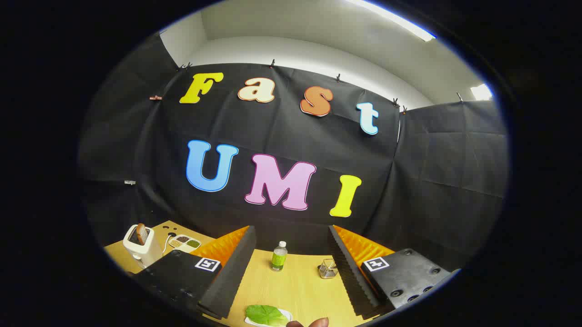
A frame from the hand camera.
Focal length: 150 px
the spot at pixel column 394, row 158 depth (from camera): 884 mm
the dish near column 184, row 243 observed depth: 532 mm
depth to the bottle near column 279, row 256: 525 mm
the spot at pixel column 402, row 94 depth from viewpoint: 920 mm
